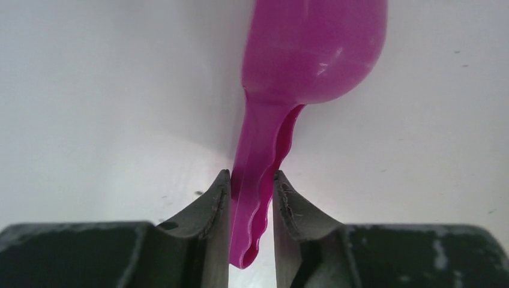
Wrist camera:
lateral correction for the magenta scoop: right
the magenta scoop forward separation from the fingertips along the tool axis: 1.6 centimeters
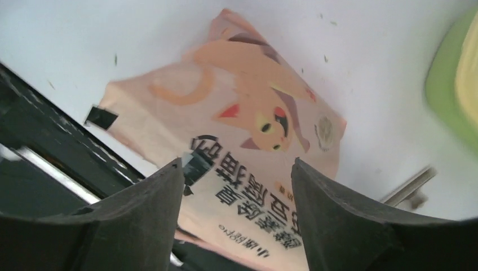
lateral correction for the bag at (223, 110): left
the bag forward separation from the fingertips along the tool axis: 7.9 centimeters
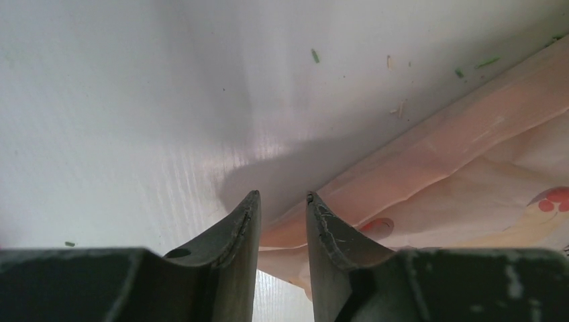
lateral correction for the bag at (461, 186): right
